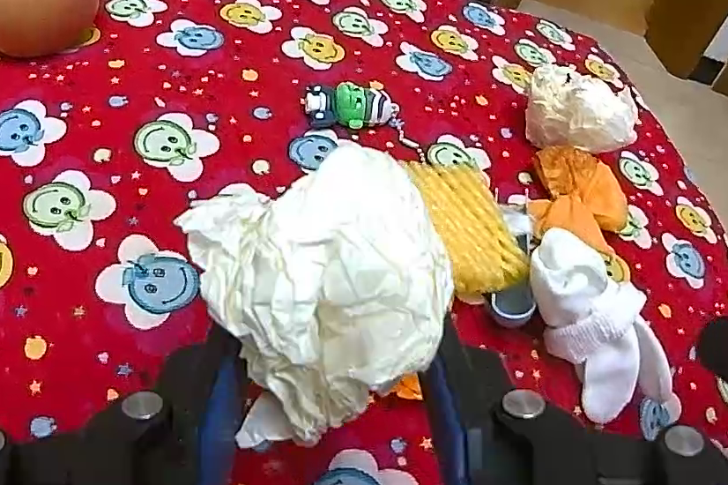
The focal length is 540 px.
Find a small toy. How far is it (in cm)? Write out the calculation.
Location: (345, 103)
Edges: (304, 105), (397, 105)
Size in the image = 397 - 304 = 93 px
Actual size ≈ 4.8 cm
Distance = focal length * actual size / size in the image = 540 * 4.8 / 93 = 27.9 cm
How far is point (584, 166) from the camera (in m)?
0.27
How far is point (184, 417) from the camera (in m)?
0.07
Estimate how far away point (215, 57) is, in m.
0.29
